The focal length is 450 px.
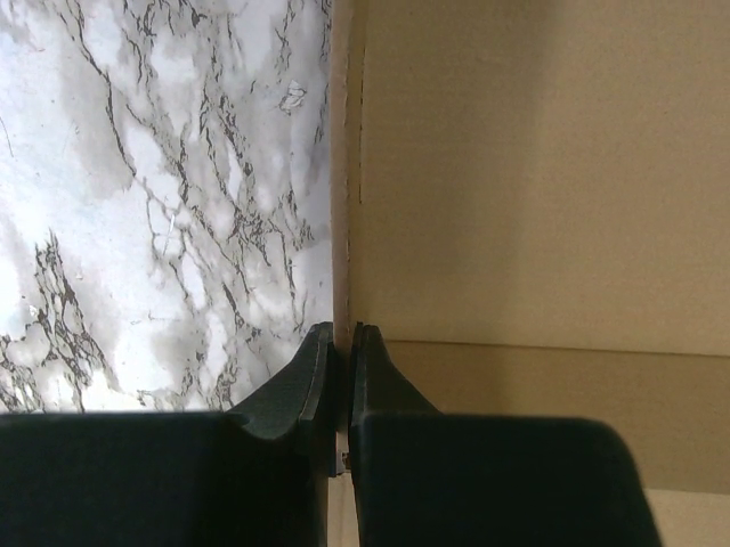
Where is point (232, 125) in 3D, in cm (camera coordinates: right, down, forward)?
(-5.2, -5.8, 16.9)

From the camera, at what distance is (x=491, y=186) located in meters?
0.164

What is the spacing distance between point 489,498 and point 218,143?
170 mm

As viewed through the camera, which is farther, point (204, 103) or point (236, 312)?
point (236, 312)

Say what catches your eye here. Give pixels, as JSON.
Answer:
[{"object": "thin upright cardboard wall", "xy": [340, 171]}]

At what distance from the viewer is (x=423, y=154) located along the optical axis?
0.161 metres

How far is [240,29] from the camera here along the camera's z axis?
0.159m

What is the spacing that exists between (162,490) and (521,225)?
0.160 m

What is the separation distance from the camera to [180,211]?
0.590 ft

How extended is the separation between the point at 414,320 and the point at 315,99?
0.094 meters

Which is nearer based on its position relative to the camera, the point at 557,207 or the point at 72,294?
the point at 557,207

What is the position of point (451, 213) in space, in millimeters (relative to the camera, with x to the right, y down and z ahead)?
(31, -25, 169)

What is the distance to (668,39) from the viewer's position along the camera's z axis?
14.4cm

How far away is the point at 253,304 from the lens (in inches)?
7.52

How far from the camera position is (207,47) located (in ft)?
0.528

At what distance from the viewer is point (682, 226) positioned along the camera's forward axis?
165mm

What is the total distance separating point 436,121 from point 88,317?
169 millimetres

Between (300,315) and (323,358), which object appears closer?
(323,358)
